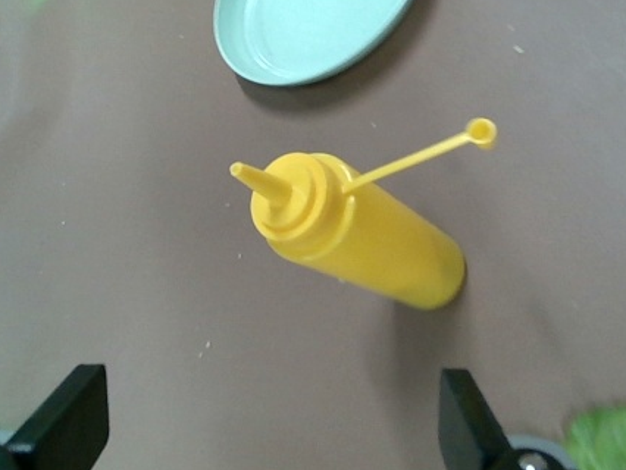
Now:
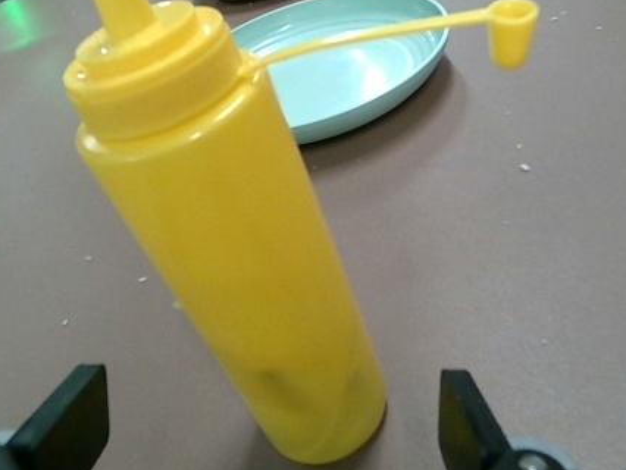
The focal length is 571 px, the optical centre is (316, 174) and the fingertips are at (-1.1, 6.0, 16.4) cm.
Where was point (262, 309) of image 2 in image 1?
[393, 272]
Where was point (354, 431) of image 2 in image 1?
[452, 287]
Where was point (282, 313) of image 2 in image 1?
[403, 268]
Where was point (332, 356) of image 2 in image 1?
[431, 268]
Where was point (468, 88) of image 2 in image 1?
out of view
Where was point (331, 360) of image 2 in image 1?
[431, 270]
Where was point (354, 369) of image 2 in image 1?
[444, 263]
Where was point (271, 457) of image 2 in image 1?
[408, 312]
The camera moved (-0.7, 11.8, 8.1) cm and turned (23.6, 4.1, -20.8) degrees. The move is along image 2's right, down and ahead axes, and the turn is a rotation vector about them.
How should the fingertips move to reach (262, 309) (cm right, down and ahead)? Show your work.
In image 1: (393, 272)
Lens distortion: small
Corrected for the turn = (393, 272) rotated by (-23.6, -4.1, 20.8) degrees = (268, 562)
Parallax in y = 562 − 309 = 253 px
Pixels from centre = 562 − 174 = 388 px
Depth = (focal length × move down − pixels from centre × move ahead) ÷ parallax = (571 × 11.8 − 388 × 8.1) ÷ 253 = (6737.8 − 3142.8) ÷ 253 = 3595 ÷ 253 = 14.2 cm
Right of the camera = (x − centre x) × depth ÷ focal length = (262 − 316) × 14.2 ÷ 571 = -1.3 cm
Down from the camera = (y − centre y) × depth ÷ focal length = (309 − 174) × 14.2 ÷ 571 = 3.4 cm
Offset = (right, down, depth) − fingertips = (-1.3, 3.4, 14.2) − (-1.1, 6.0, 16.4) = (-0.2, -2.6, -2.2) cm
Between the fingers? no
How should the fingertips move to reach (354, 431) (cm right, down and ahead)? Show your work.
In image 1: (452, 287)
Lens distortion: small
Corrected for the turn = (452, 287) rotated by (-23.6, -4.1, 20.8) degrees = (327, 607)
Parallax in y = 607 − 431 = 176 px
Pixels from centre = 607 − 174 = 433 px
Depth = (focal length × move down − pixels from centre × move ahead) ÷ parallax = (571 × 11.8 − 433 × 8.1) ÷ 176 = (6737.8 − 3507.3) ÷ 176 = 3230.5 ÷ 176 = 18.4 cm
Right of the camera = (x − centre x) × depth ÷ focal length = (354 − 316) × 18.4 ÷ 571 = 1.2 cm
Down from the camera = (y − centre y) × depth ÷ focal length = (431 − 174) × 18.4 ÷ 571 = 8.3 cm
Offset = (right, down, depth) − fingertips = (1.2, 8.3, 18.4) − (-1.1, 6.0, 16.4) = (2.3, 2.3, 2.0) cm
Between the fingers? no
